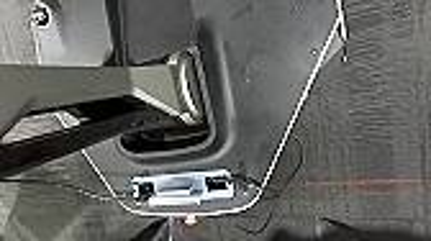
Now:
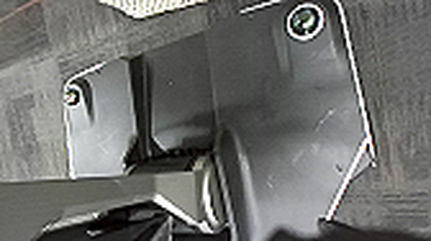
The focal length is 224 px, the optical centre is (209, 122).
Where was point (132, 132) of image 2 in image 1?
[106, 46]
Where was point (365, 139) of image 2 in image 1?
[337, 19]
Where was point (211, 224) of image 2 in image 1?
[193, 114]
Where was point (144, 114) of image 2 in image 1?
[120, 28]
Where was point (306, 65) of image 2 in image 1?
out of view
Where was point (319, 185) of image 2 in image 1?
[293, 71]
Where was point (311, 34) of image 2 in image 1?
out of view
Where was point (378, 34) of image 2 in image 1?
out of view
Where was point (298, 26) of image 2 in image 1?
out of view
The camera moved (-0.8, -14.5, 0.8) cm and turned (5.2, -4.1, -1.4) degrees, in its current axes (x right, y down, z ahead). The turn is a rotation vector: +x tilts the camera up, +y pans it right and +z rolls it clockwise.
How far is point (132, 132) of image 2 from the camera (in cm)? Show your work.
In image 1: (106, 46)
Lens distortion: small
With the camera's turn undone = (106, 46) rotated by (-5.2, 4.1, 1.4) degrees = (129, 68)
Disparity in y = 68 - 132 = -64 px
Pixels from centre = 68 - 122 = -54 px
Depth = (focal length · move down - pixels from centre · move ahead) / disparity = (224 · (-14.5) - (-54) · 0.8) / (-64) = (-3248 - (-43.2)) / (-64) = -3204.8 / (-64) = 50.1 cm
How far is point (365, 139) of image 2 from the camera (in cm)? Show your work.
In image 1: (337, 19)
Lens distortion: small
With the camera's turn undone = (337, 19) rotated by (-5.2, 4.1, 1.4) degrees = (356, 42)
Disparity in y = 42 - 139 = -97 px
Pixels from centre = 42 - 122 = -80 px
Depth = (focal length · move down - pixels from centre · move ahead) / disparity = (224 · (-14.5) - (-80) · 0.8) / (-97) = (-3248 - (-64)) / (-97) = -3184 / (-97) = 32.8 cm
